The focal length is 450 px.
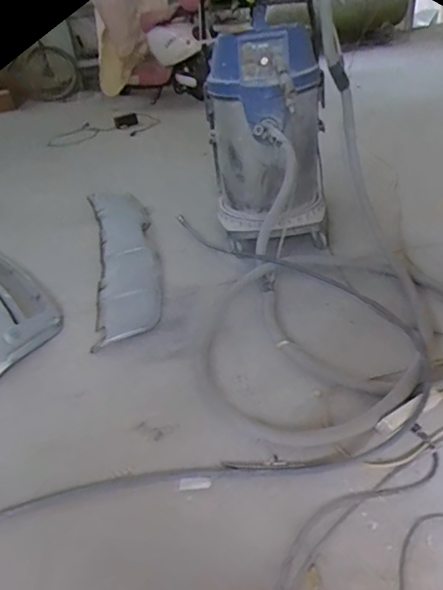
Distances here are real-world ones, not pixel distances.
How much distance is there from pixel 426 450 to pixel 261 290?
629 mm

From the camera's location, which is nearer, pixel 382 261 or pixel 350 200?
pixel 382 261

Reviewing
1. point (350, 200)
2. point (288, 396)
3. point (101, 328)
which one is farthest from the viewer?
point (350, 200)

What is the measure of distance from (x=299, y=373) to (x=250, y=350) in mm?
145

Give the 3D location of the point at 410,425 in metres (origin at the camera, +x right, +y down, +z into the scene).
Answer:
(0.391, 0.270, 0.935)

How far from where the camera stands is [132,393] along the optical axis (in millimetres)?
1183

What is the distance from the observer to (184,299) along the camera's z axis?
137.5cm

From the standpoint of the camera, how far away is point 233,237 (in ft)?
5.07

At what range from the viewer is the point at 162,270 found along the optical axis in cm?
164.7

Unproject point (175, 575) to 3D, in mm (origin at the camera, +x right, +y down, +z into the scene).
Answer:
(-83, 500, 805)

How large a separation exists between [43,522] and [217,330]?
60.8 centimetres

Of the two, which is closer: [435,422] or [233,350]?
[435,422]

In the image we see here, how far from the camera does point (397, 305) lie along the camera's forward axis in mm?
1249

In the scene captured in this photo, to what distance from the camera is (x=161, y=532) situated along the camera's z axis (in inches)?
33.91

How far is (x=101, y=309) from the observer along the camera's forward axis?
52.49 inches

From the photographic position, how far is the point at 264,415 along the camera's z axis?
1045 mm

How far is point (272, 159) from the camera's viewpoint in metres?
1.47

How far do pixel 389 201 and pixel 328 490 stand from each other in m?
1.27

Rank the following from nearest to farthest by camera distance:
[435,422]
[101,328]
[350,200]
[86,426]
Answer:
[435,422] < [86,426] < [101,328] < [350,200]

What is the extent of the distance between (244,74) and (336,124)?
41.6cm

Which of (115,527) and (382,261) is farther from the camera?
(382,261)

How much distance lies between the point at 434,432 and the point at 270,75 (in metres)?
1.05

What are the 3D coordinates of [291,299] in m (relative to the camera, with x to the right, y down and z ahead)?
(0.207, 0.015, 1.331)
